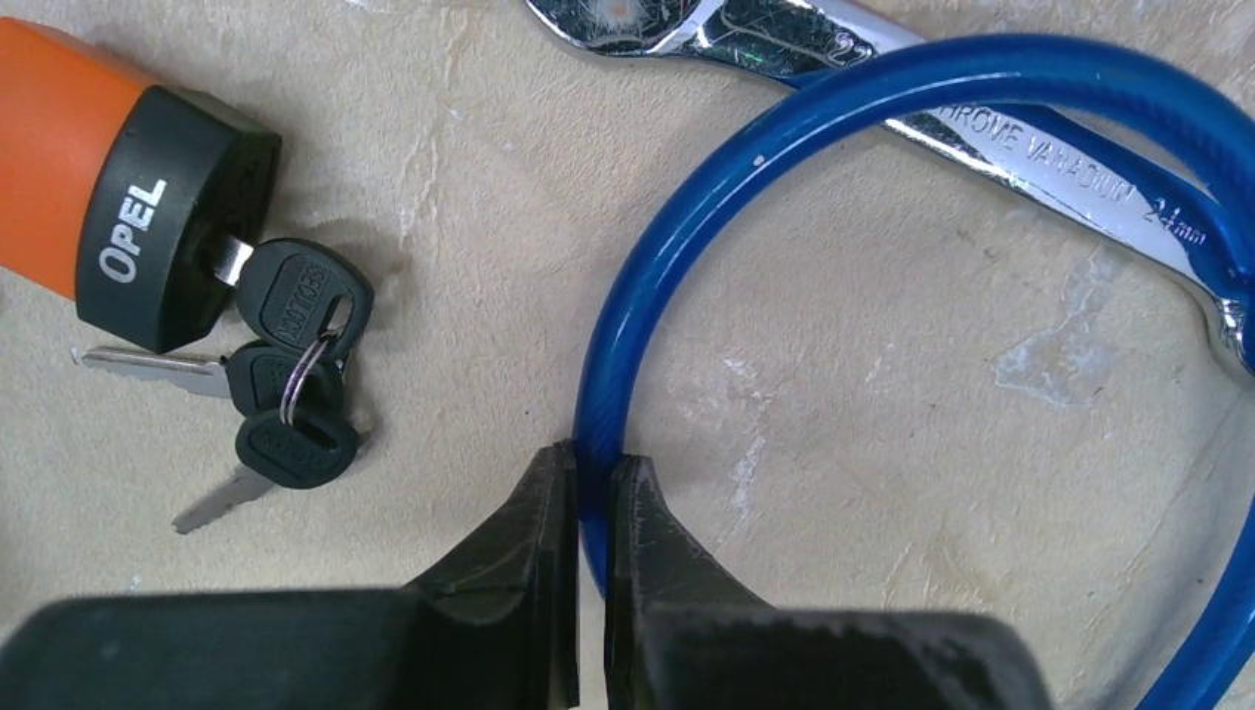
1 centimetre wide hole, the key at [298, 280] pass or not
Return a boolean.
false

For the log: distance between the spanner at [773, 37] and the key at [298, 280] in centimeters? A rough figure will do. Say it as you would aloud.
ten centimetres

